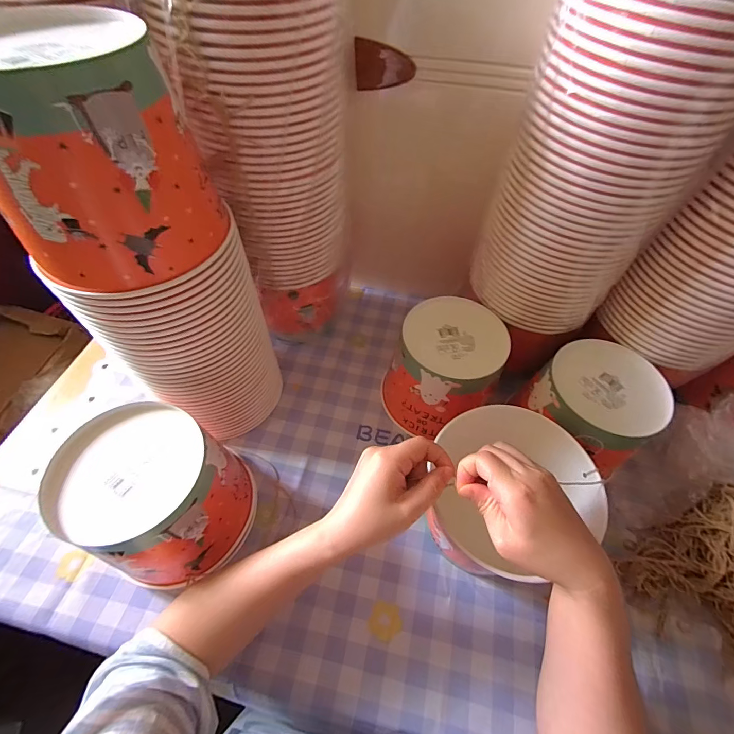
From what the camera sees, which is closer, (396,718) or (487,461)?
(487,461)

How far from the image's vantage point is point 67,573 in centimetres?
39.7

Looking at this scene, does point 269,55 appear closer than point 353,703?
Yes

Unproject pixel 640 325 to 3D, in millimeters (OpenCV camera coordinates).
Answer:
(317, -48, 416)

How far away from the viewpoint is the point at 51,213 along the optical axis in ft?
0.80

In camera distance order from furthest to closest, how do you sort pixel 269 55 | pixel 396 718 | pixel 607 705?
pixel 396 718, pixel 269 55, pixel 607 705

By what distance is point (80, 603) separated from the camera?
38.3 cm

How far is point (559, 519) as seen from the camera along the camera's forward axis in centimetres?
24.5

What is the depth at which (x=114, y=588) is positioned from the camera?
15.39 inches

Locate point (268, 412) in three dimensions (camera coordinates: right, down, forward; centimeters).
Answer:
(-13.9, 6.5, 51.9)

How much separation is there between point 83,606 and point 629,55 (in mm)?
677

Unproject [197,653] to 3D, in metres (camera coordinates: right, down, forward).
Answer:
(-0.140, 0.237, 0.296)

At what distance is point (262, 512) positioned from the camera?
1.453ft

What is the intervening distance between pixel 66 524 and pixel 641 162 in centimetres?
54.2

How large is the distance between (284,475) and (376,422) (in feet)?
0.47

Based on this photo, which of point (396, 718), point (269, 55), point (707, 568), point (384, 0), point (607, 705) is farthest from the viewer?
point (384, 0)

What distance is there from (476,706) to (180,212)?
51.6 centimetres

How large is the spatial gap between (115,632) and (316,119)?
21.48 inches

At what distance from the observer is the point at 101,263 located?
27.1 cm

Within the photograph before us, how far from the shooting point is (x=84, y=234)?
0.835 ft

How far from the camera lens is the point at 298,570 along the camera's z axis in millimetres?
282

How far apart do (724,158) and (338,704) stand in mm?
595

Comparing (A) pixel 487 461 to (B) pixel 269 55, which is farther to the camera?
(B) pixel 269 55
